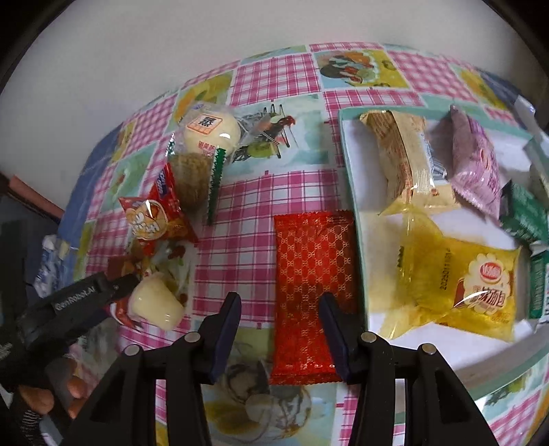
> Depth reading at the point at 379,302?
12.2 cm
> The point at 305,325 to the point at 216,137, how far?
17.0 cm
> Which is farther out, the point at 305,325 or the point at 175,377?
the point at 305,325
> camera to the point at 284,413 longer than camera to the point at 216,137?
no
> From the camera, how far is the point at 297,210?
16.2 cm
> So how far away from us is the point at 380,350 in this picture?
6.6 cm
> What is the Euclidean distance between the point at 175,377 and the point at 380,350?
7.4 cm
